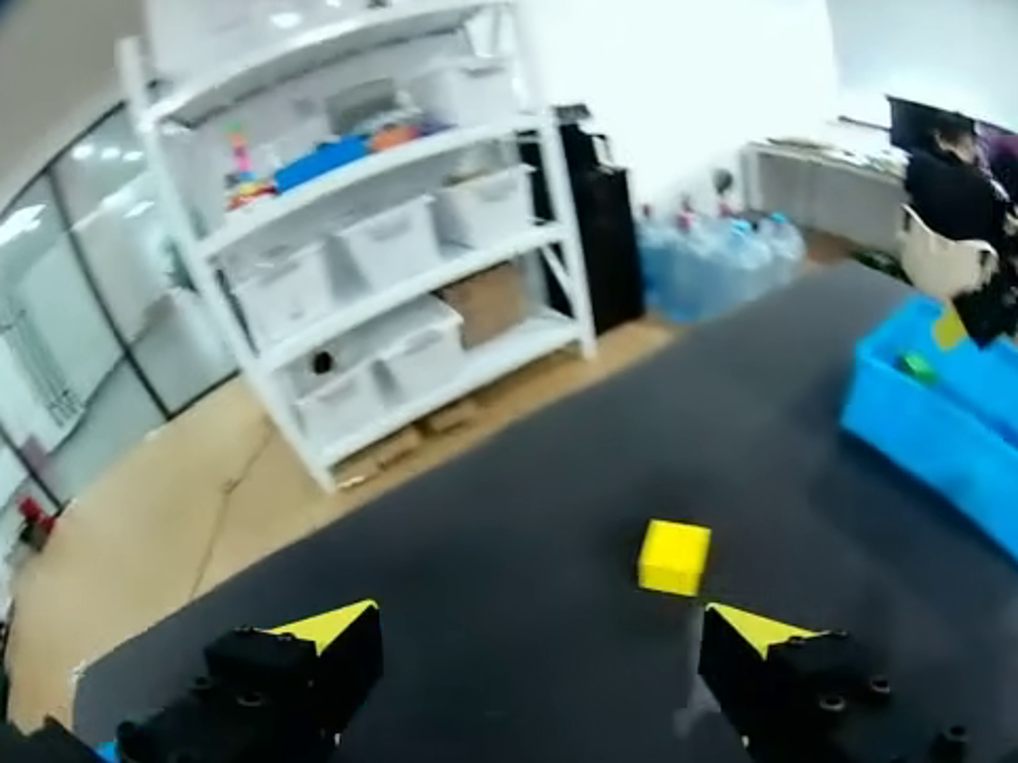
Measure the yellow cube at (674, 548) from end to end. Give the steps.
True span ≈ 4.0 cm
Edges: (666, 591), (680, 522)
Span in pixels = √((680 - 666)² + (591 - 522)²) = 70 px
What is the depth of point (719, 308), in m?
1.578
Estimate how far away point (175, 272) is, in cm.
203.7
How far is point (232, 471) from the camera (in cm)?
172.5
